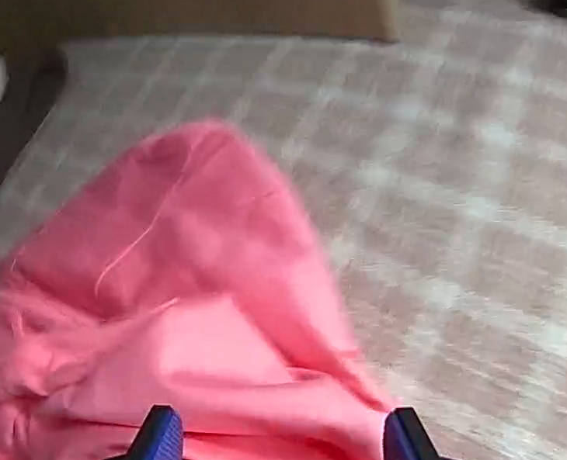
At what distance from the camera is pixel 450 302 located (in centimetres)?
16.4

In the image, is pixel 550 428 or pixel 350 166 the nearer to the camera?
pixel 550 428

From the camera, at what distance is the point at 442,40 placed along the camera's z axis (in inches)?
9.11

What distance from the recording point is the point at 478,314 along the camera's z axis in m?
0.158

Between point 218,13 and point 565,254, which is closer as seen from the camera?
point 565,254

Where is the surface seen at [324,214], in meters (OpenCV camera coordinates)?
(0.017, -0.007, 0.203)

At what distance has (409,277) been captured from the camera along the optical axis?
0.175 m

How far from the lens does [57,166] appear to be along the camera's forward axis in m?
0.313

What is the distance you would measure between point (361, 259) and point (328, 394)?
2.33 inches

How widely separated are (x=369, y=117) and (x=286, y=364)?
0.401 feet

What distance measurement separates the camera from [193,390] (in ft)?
0.497

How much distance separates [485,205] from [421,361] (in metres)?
0.068

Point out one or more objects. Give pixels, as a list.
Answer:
- pink garment (172,334)

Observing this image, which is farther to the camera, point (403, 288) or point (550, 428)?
point (403, 288)

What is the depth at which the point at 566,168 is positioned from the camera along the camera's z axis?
0.563 ft

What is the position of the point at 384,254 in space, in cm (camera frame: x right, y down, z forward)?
(3.9, 0.9, 18.3)

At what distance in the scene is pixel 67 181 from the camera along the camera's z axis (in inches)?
11.65

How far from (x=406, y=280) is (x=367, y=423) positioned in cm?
5.8
